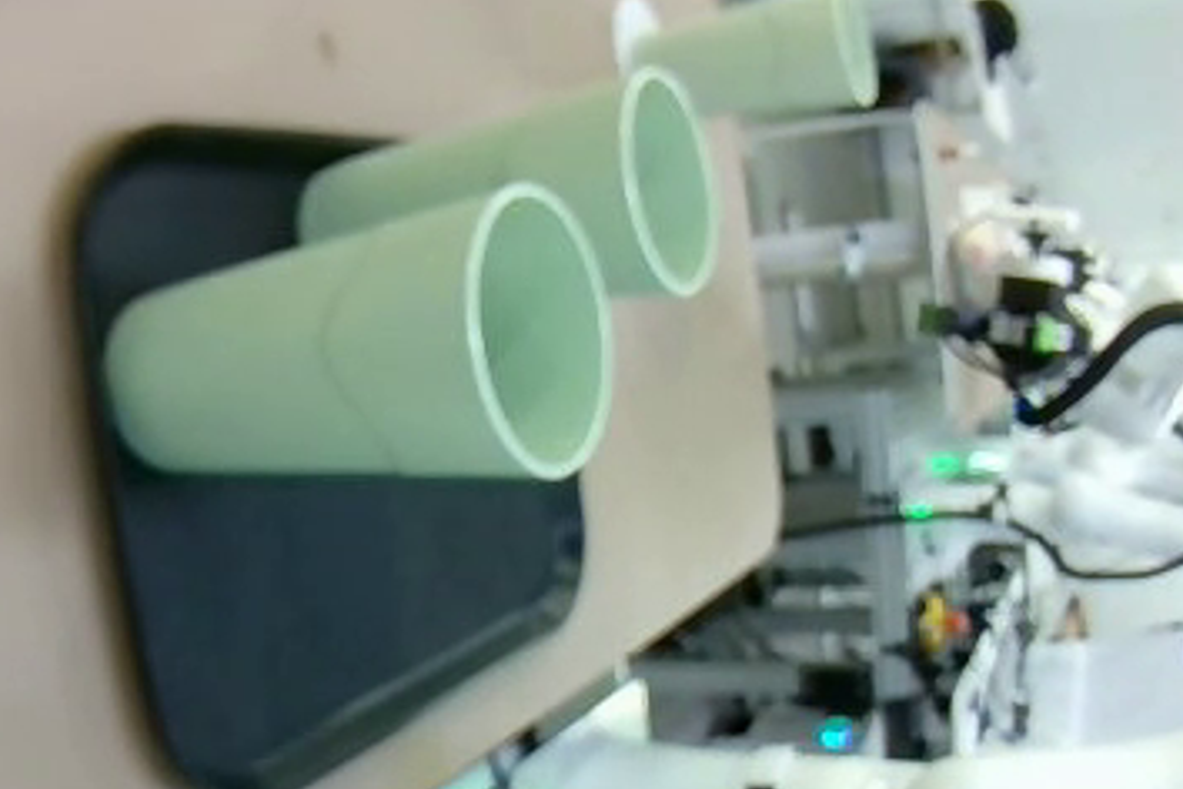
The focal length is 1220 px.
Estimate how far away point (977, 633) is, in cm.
215.0
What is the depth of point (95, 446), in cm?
41.2
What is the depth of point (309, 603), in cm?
50.3
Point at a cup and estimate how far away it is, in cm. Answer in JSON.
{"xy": [436, 342], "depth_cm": 32.5}
